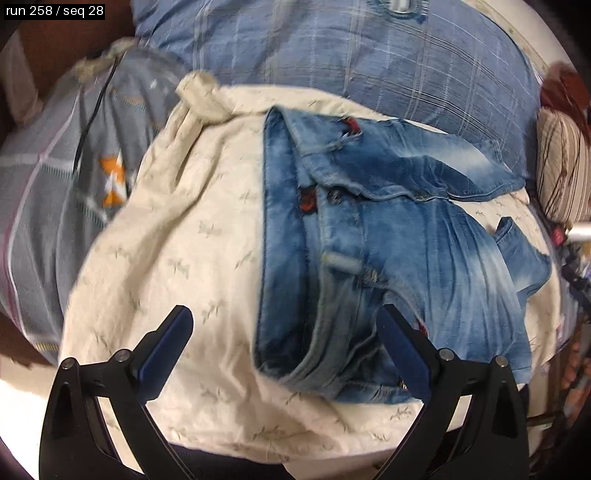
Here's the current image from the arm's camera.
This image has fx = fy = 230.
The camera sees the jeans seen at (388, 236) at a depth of 20.0 cm.
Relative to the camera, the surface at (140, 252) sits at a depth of 17.2 cm.
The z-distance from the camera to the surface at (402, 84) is 37.2 cm.
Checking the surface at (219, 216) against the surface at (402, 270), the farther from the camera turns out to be the surface at (219, 216).
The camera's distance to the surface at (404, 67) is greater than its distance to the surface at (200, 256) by 15.0 cm.
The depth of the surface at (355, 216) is 20.9 cm.
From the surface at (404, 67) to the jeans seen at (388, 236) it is 44.4 cm.
